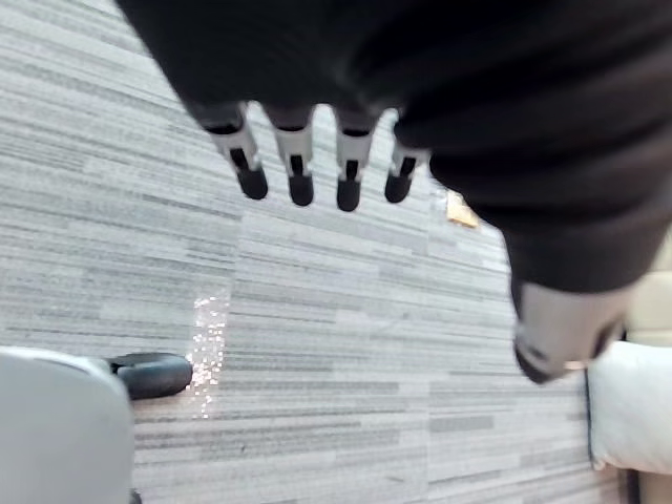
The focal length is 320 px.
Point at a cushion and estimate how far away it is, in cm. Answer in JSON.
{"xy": [631, 377], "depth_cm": 96.1}
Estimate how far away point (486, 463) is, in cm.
81.2
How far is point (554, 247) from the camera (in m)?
0.14
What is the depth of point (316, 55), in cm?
6.8
